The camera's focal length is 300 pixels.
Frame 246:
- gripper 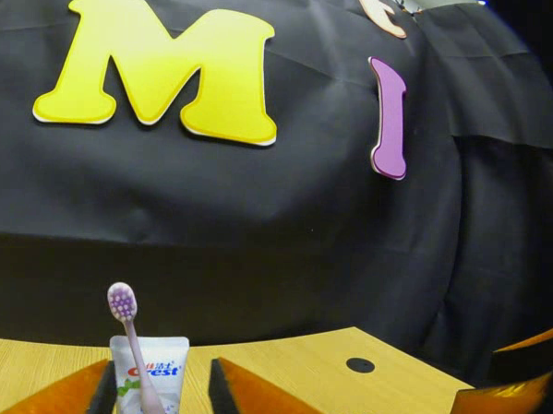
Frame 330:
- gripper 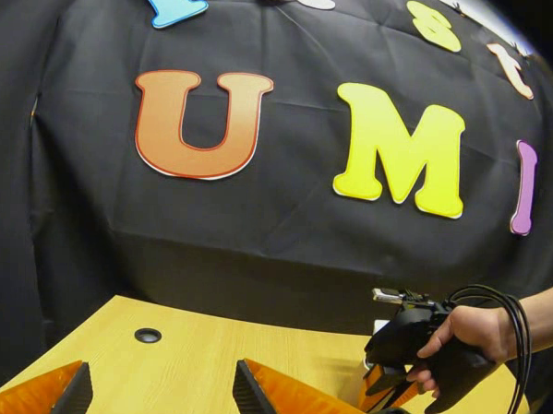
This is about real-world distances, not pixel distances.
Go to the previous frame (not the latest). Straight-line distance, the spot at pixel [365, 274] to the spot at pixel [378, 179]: 244mm.
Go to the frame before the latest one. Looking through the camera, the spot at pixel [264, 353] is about 471mm away.
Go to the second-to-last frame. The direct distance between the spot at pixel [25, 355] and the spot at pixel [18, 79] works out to 482mm.
